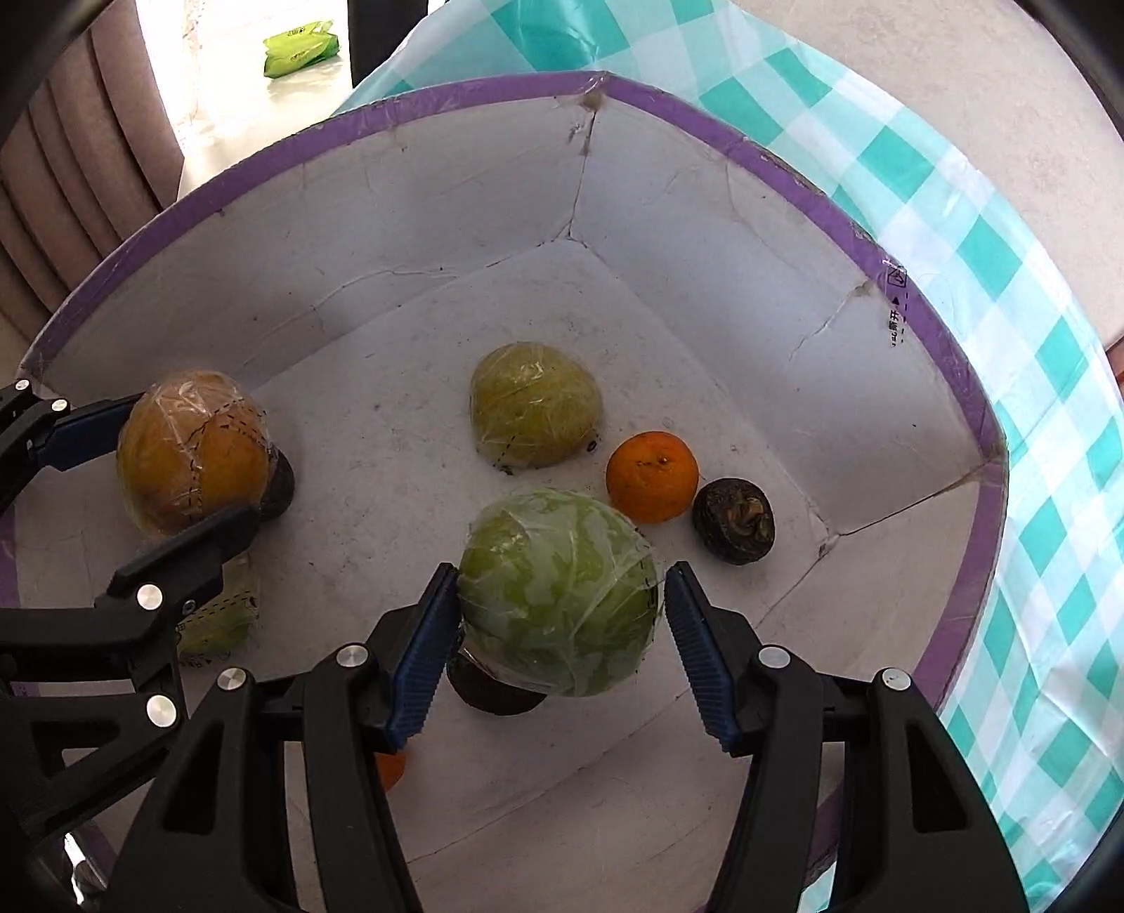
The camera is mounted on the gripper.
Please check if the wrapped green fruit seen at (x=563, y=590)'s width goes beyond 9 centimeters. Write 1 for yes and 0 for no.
0
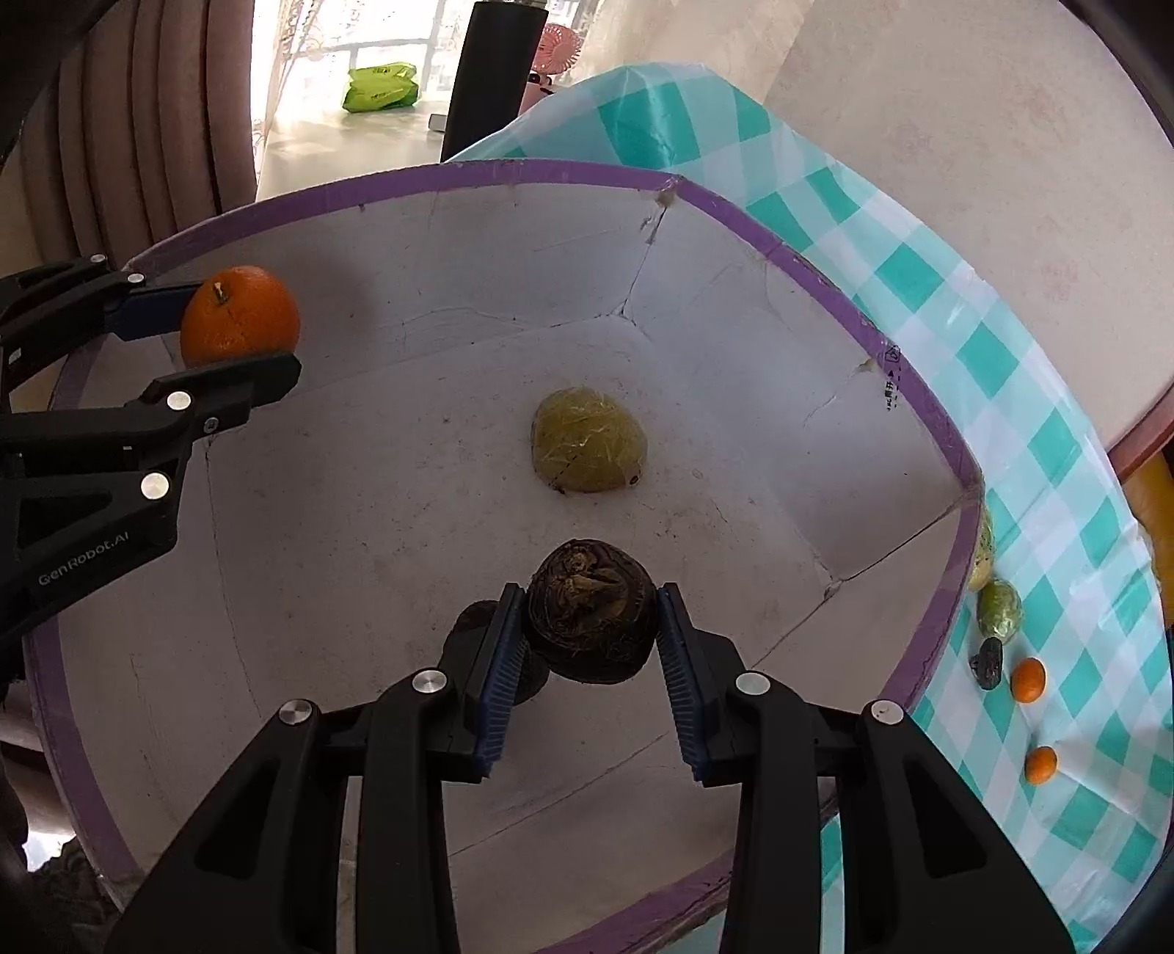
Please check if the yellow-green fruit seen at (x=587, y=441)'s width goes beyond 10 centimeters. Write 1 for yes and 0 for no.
0
